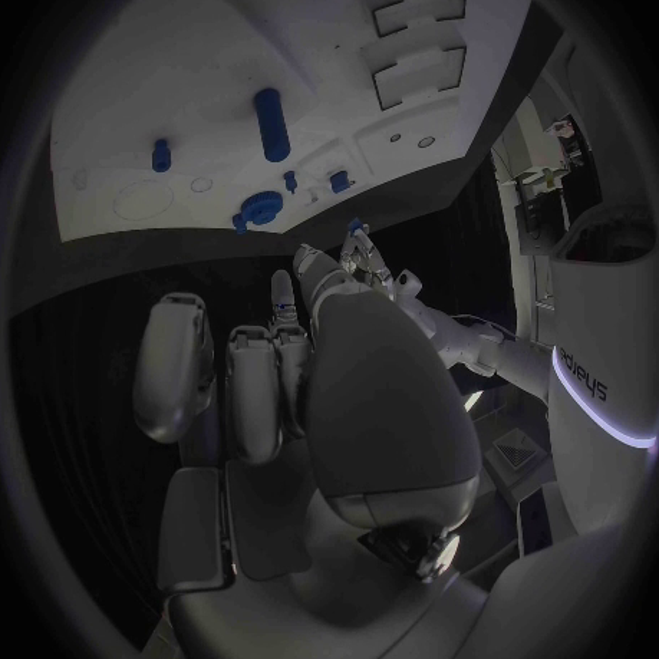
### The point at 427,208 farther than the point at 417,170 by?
Something like 29 cm.

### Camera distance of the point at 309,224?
Roughly 43 cm.

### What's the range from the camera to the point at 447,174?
Depth: 31 cm.

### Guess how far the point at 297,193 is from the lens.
I'd estimate 26 cm.

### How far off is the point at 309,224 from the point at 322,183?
Roughly 19 cm.

